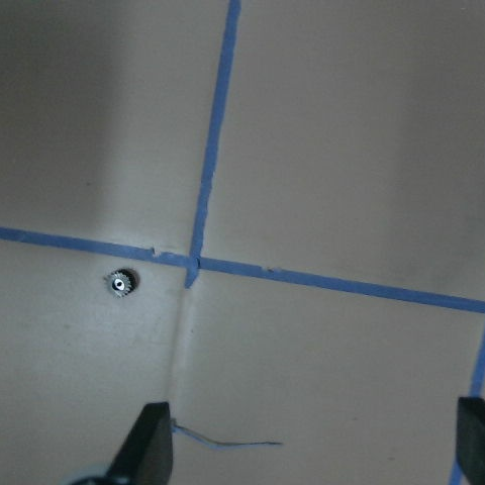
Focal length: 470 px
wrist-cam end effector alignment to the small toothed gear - left: 13.7cm, up: 0.1cm
